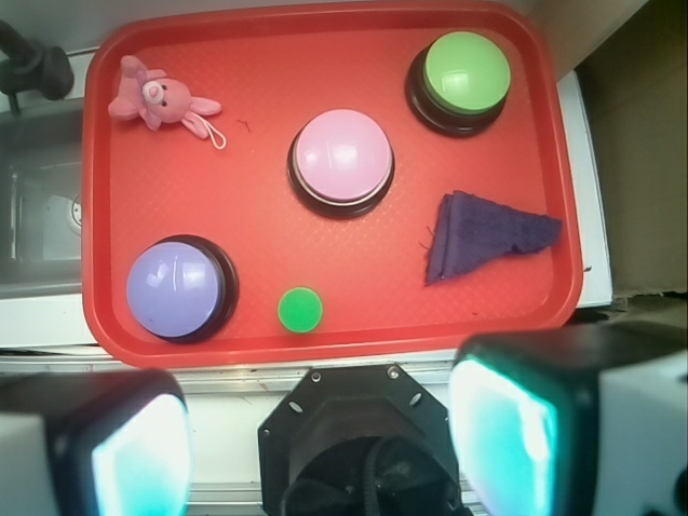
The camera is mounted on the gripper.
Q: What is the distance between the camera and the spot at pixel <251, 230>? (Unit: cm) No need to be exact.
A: roughly 29 centimeters
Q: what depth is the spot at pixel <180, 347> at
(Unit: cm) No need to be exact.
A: roughly 28 centimeters
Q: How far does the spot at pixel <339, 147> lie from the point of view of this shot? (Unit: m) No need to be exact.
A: roughly 0.27 meters
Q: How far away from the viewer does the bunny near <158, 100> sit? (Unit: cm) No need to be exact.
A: roughly 27 centimeters
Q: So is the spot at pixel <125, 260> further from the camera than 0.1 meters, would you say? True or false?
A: true
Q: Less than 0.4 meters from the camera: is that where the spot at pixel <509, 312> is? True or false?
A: true
